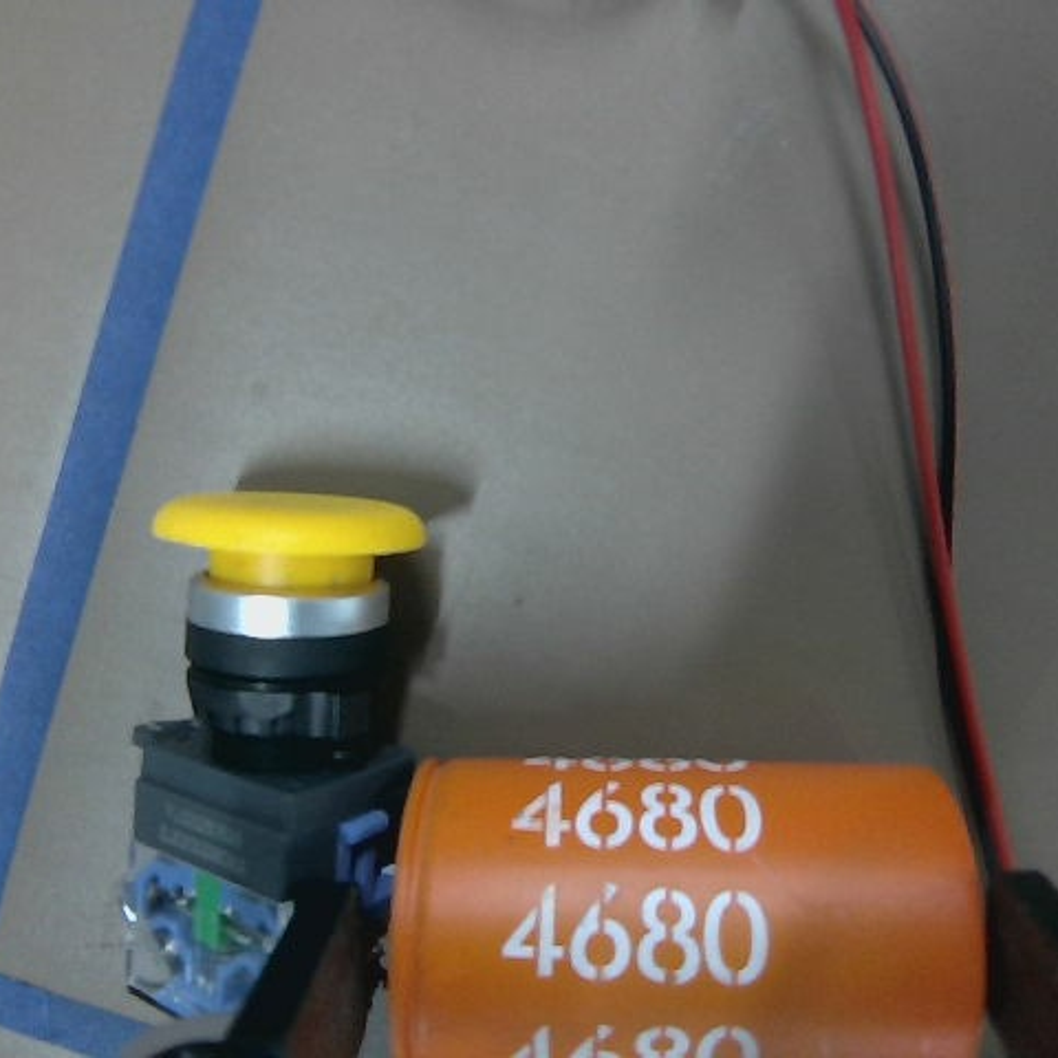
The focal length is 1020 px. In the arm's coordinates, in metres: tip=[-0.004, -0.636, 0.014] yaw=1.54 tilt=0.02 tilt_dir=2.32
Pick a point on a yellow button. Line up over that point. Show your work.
Yellow button: at (285, 660)
Spot straight below the gripper: (665, 899)
Offset right in the image ≈ -0.053 m
Offset up in the image ≈ 0.042 m
Image right, in the arm's axes = (cos(yaw), sin(yaw)) = (cos(1.54), sin(1.54)) = (0.031, 1.000)
Image up, in the arm's axes = (-sin(yaw), cos(yaw)) = (-1.000, 0.031)
Move = offset right × image right + offset up × image up = -0.053 × (0.031, 1.000) + 0.042 × (-1.000, 0.031) = (-0.044, -0.052) m
Target = tip + move = (-0.004, -0.636) + (-0.044, -0.052) = (-0.048, -0.688) m
Distance to move = √((-0.044)² + (-0.052)²) = 0.068 m
Lined up to begin with (within 0.02 m)? 0.068 ≥ 0.02, so no
